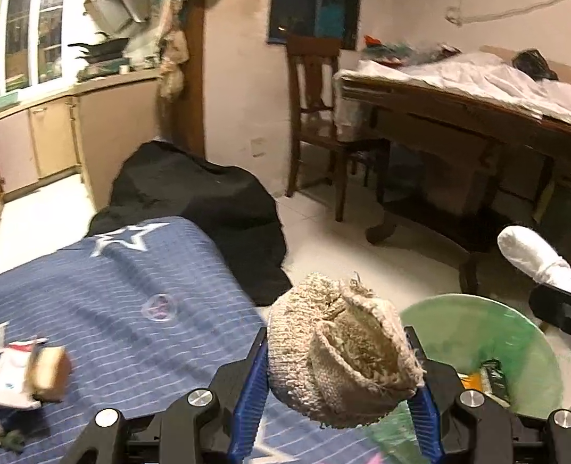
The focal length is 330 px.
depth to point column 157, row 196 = 1.22m
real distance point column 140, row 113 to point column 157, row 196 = 0.61m
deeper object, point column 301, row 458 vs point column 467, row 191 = point column 467, row 191
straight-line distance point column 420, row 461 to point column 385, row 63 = 1.97m
